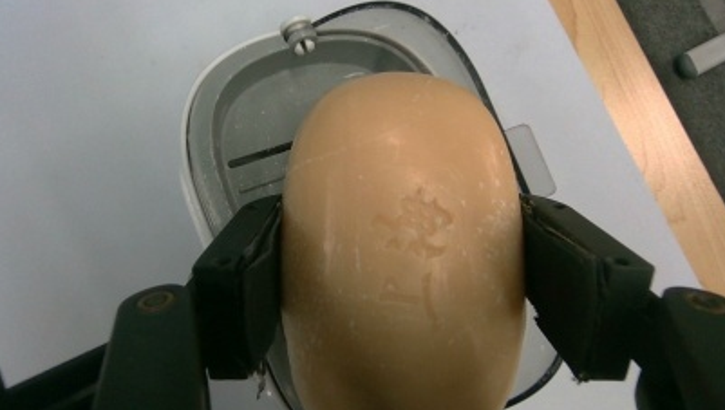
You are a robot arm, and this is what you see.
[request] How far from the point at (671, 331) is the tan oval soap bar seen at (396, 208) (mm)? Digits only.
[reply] 48
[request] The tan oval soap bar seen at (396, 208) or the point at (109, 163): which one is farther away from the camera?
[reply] point at (109, 163)
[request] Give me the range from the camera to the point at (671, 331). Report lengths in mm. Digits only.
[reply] 60
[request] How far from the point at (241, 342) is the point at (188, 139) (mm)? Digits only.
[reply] 53
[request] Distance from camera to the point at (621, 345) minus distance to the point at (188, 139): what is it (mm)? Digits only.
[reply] -27
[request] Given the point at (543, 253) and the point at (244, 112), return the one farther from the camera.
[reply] point at (244, 112)
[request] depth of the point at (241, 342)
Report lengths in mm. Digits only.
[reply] 71
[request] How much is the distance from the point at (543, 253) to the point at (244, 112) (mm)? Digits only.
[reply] 86
